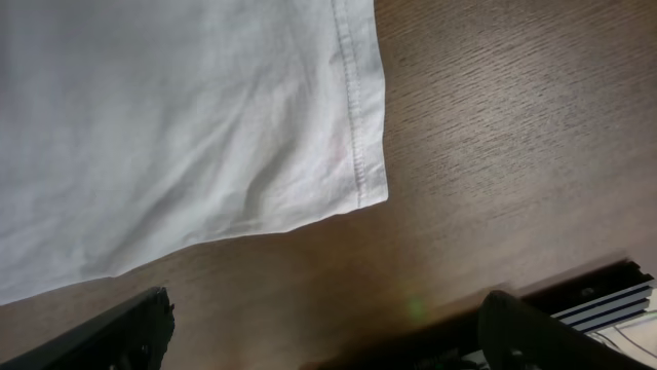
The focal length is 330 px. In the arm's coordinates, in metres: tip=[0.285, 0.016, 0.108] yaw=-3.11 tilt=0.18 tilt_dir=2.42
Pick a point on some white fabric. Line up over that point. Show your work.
White fabric: pixel (192, 107)
Spot straight below the gripper: (300, 136)
Gap right in the image: about -0.057 m
Gap up in the image: about 0.020 m
Image right, in the arm's axes = (cos(yaw), sin(yaw)) = (cos(-3.11), sin(-3.11)) = (-1.000, -0.032)
Image up, in the arm's axes = (-sin(yaw), cos(yaw)) = (0.032, -1.000)
Move = gap right * image right + gap up * image up = -0.057 * (-1.000, -0.032) + 0.020 * (0.032, -1.000) = (0.058, -0.018) m
Goal = tip + move = (0.285, 0.016) + (0.058, -0.018) = (0.343, -0.002) m
Length of the move = sqrt(0.058^2 + (-0.018)^2) = 0.061 m
Lined up to begin with (within 0.02 m)? 0.061 >= 0.02, so no
